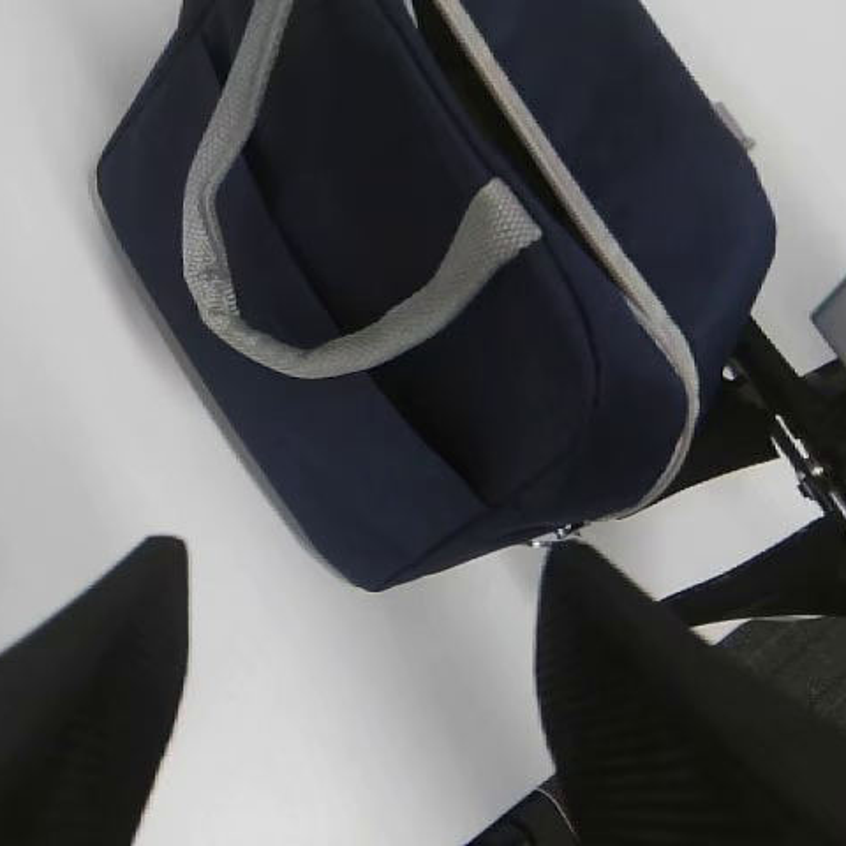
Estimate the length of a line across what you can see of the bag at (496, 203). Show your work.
True size ~ 23.1 cm
Edges: (205, 381), (693, 84)
Size in the image = sqrt((693 - 205)**2 + (381 - 84)**2) = 571 px
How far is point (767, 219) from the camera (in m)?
0.297
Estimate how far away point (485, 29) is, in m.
0.287
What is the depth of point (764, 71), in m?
0.611
